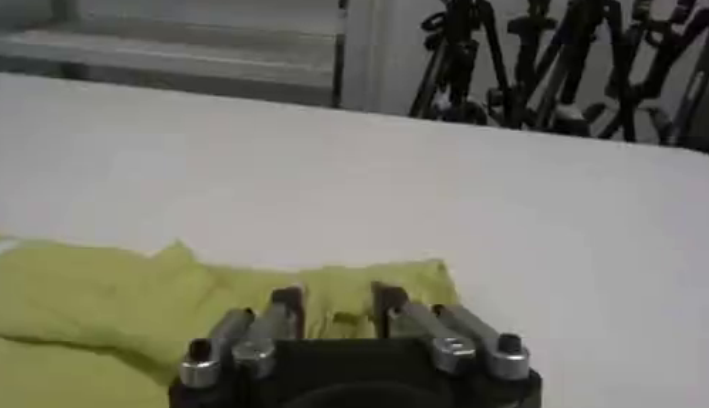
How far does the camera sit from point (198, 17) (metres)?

1.334 m.

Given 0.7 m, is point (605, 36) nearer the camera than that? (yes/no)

No.

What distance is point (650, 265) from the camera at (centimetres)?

33.4 cm.

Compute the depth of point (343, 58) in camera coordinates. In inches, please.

34.8 in.

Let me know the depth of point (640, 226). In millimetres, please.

380 mm.

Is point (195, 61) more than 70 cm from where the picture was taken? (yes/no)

Yes.

